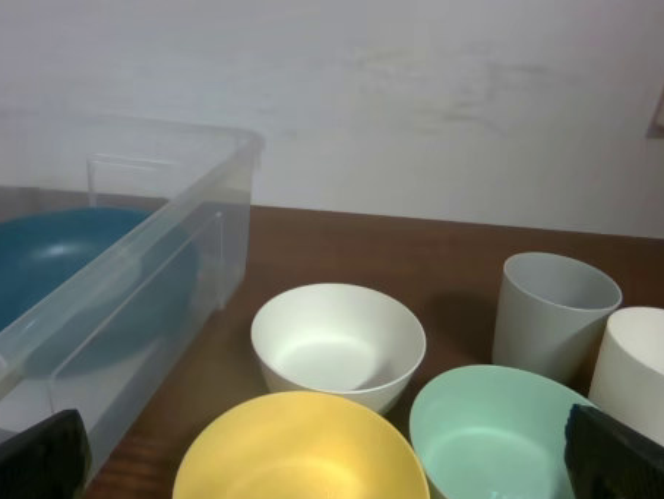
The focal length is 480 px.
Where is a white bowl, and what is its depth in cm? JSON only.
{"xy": [338, 335], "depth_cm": 38.0}
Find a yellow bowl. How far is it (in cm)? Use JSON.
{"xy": [299, 461], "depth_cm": 27.9}
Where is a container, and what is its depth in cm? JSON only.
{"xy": [166, 155], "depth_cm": 44.0}
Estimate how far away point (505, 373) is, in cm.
29.8
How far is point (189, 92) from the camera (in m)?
0.568
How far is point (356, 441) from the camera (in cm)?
26.7
